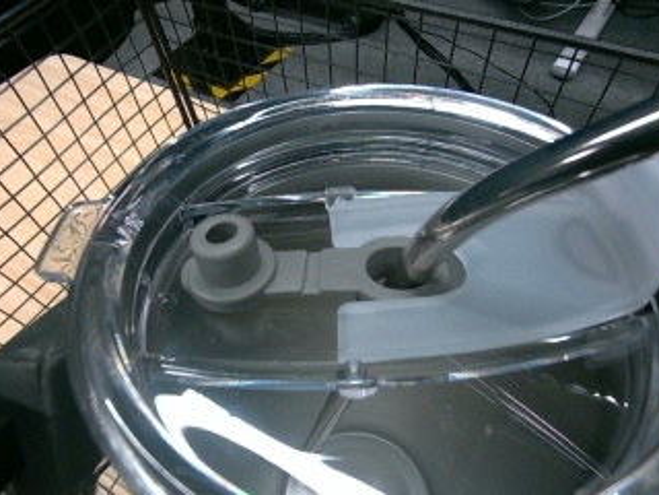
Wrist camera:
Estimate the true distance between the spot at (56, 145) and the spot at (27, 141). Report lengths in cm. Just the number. 3.2
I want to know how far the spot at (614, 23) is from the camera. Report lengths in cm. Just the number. 138.5
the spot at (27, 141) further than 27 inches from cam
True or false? false
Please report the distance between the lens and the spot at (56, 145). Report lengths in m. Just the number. 0.370
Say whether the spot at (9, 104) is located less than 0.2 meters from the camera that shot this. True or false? false
